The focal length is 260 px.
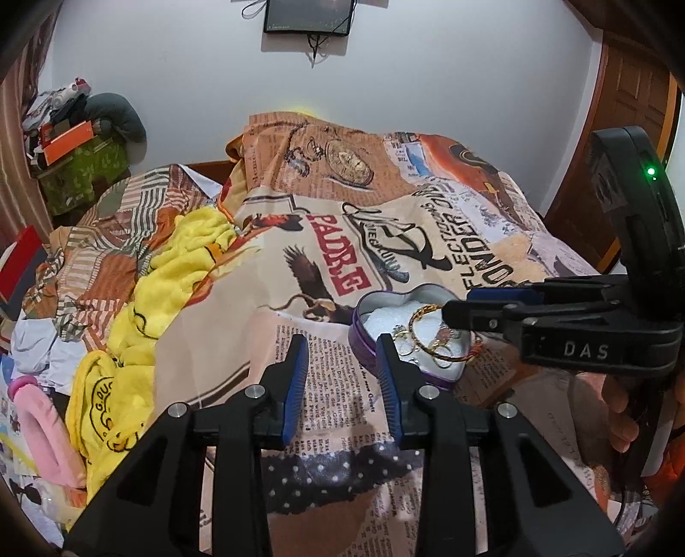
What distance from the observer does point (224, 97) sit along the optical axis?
1.01 meters

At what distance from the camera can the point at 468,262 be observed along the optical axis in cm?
30.5

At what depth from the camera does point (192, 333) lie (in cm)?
20.9

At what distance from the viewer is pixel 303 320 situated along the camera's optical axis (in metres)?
0.21

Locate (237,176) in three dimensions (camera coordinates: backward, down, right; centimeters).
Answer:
(-56.4, -24.0, -25.3)

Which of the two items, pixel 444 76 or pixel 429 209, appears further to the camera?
pixel 444 76

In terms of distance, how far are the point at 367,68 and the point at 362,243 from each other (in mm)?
1261

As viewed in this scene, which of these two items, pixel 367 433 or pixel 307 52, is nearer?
pixel 367 433

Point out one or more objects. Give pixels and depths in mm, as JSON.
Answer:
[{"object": "heart-shaped tin", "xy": [364, 339], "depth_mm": 189}]

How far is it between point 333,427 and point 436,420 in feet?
0.38

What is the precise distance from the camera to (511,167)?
1.53 metres

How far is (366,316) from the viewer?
21.3cm

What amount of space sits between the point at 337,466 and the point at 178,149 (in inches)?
63.15

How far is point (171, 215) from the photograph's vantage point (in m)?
0.64

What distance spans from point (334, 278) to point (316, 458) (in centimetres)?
16.9

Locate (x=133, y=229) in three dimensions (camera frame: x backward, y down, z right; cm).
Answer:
(-58.6, -13.8, -62.1)

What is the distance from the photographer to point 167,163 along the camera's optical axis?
1.18 meters
